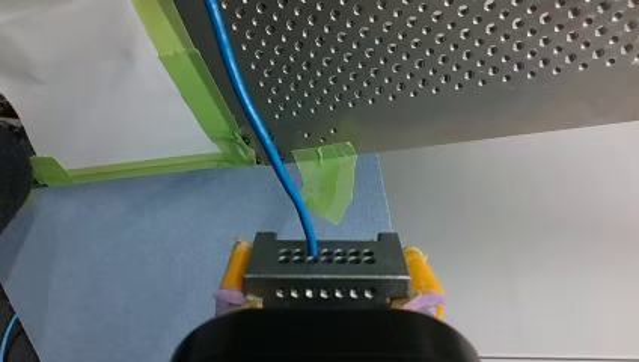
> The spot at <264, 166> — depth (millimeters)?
658 millimetres.
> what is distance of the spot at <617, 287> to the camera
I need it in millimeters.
715 millimetres.
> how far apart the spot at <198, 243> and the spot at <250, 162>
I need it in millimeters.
242 millimetres.
